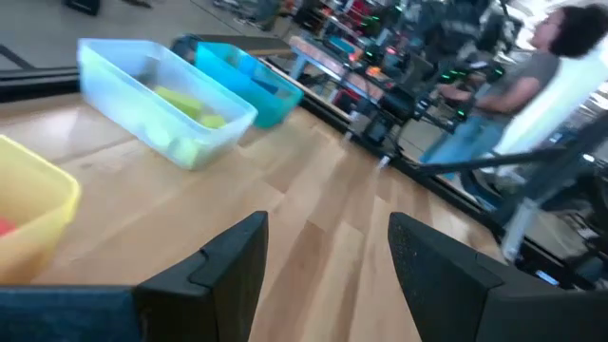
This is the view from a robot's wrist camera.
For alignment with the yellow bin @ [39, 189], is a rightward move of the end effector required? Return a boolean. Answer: false
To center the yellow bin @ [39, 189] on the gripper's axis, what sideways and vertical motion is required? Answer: The gripper should go 7.4 in left and 0.9 in down.
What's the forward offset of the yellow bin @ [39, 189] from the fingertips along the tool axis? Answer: Around 3.5 in to go.
